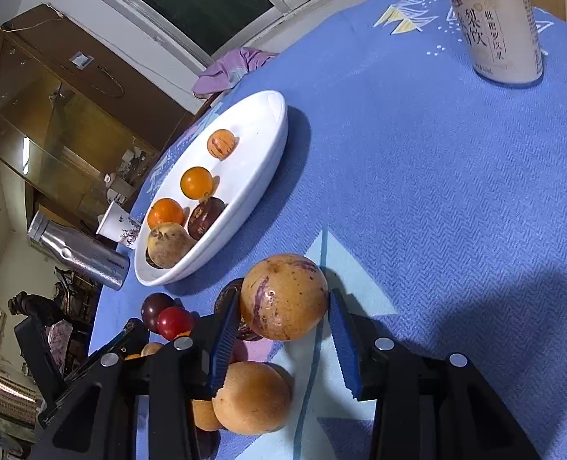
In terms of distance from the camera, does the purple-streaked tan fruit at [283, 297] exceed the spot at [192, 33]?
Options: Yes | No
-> No
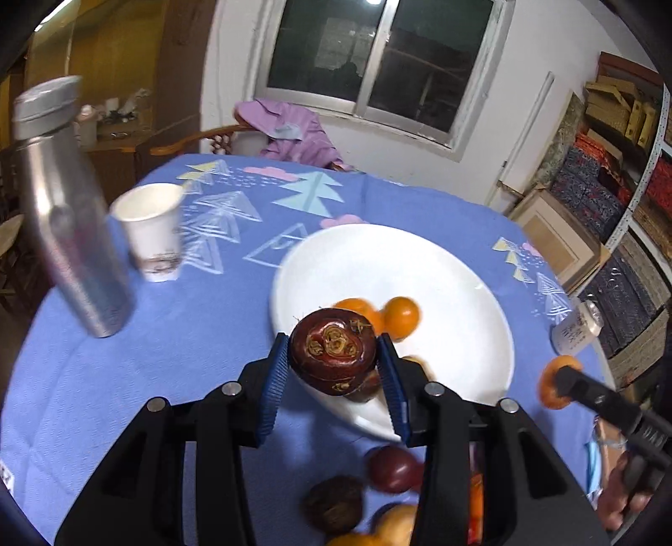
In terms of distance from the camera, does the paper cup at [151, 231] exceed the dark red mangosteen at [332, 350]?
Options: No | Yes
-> Yes
